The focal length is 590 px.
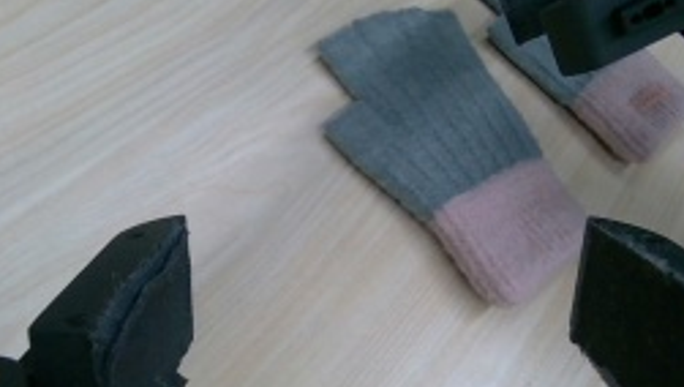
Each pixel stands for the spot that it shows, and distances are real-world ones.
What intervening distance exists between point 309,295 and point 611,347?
0.162 metres

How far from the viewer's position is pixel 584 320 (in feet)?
0.322

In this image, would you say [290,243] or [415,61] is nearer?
[290,243]

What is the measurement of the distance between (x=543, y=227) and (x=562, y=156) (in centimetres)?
7.0

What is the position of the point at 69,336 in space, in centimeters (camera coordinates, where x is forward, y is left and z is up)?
(6.6, 3.1, -1.6)

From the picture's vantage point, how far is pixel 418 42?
31.6 centimetres

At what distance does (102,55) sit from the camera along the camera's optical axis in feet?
0.853

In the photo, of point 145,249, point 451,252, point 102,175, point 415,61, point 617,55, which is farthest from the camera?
point 415,61

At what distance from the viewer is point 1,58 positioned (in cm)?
24.4

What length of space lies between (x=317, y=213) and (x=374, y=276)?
37 millimetres

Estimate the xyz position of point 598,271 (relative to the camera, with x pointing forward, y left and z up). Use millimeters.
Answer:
(94, -41, -12)

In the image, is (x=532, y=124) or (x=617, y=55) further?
(x=532, y=124)

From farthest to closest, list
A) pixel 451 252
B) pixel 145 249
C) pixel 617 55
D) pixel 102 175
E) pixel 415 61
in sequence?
pixel 415 61, pixel 451 252, pixel 102 175, pixel 617 55, pixel 145 249

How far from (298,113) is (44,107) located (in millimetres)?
109

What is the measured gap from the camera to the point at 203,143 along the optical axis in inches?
10.13

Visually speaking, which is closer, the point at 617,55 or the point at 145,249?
the point at 145,249

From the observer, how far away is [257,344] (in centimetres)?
22.6

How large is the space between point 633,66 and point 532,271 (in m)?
0.169

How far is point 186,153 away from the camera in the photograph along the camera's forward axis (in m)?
0.253

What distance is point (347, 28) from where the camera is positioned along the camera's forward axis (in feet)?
0.989

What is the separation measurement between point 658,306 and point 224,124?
0.213 m

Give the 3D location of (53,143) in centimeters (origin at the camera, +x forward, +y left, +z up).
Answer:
(23.5, 11.6, 2.0)

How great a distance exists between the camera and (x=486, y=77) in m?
0.321
